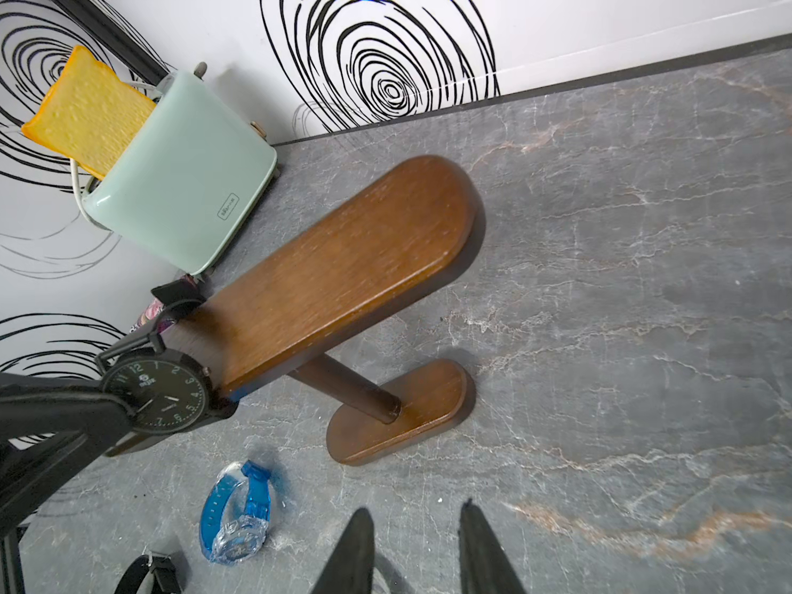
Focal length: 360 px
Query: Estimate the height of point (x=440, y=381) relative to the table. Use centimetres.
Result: 1.7cm.
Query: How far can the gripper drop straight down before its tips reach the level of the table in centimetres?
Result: 14.5cm.
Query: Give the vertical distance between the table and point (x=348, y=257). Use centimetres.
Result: 15.5cm.
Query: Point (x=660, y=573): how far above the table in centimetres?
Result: 0.0cm.
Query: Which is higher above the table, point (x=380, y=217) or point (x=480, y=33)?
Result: Point (x=380, y=217).
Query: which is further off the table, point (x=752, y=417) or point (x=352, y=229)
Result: Point (x=352, y=229).
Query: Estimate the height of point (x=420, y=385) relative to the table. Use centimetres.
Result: 1.8cm.
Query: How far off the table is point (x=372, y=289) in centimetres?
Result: 15.3cm.
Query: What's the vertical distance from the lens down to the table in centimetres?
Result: 23.8cm.
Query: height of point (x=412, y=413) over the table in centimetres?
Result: 1.8cm.
